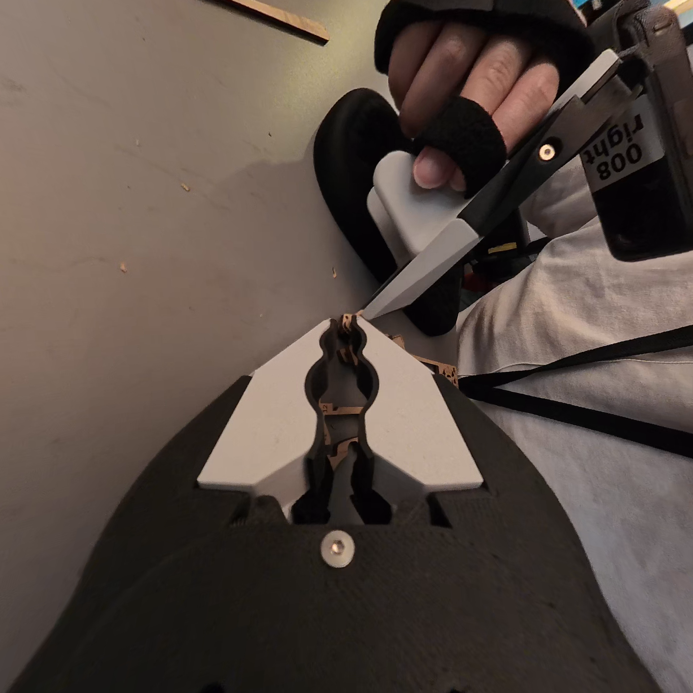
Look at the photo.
### Answer this for the image: the spot at pixel x=389, y=514 closer to the camera than the spot at pixel x=655, y=389? Write 1 for yes and 0 for no.
1

### How far back from the lens is the wooden strip at x=285, y=19? Answer in a sentence.
Relative to the camera, the wooden strip at x=285, y=19 sits at a depth of 16.0 cm.

### Given the spot at pixel x=216, y=474 and the spot at pixel x=296, y=632, return the one closer to the camera. Answer in a sentence.
Depth-wise, of the spot at pixel x=216, y=474 and the spot at pixel x=296, y=632, the nearer is the spot at pixel x=296, y=632.

